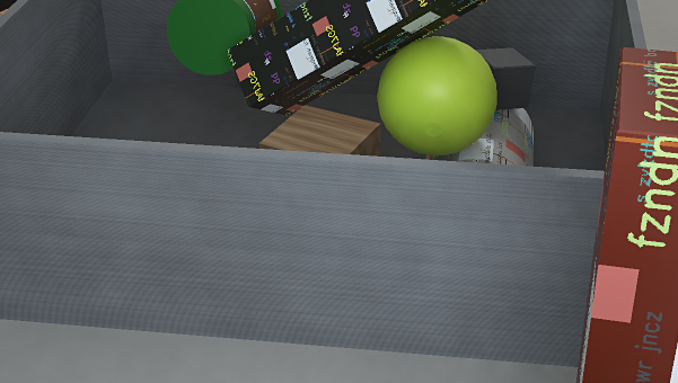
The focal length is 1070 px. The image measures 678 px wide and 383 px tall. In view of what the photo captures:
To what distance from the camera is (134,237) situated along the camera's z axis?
1.864 ft

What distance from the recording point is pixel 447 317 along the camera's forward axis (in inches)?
22.25

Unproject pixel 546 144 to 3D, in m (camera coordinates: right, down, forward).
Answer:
(0.150, -0.034, 0.763)

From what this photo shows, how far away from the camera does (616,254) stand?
394mm

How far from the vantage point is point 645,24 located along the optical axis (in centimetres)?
94.5

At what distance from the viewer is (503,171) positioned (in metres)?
0.512

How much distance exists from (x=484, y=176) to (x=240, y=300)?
15.5cm

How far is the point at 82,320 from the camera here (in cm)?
60.6

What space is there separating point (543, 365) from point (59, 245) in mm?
268

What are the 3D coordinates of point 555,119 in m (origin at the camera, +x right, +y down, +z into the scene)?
(0.162, -0.054, 0.793)

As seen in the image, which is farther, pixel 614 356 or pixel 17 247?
pixel 17 247

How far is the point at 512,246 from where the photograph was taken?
21.03 inches

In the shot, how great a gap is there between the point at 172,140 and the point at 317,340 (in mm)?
249

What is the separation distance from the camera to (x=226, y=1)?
63.2cm

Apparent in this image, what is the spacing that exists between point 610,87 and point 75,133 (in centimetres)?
38.8
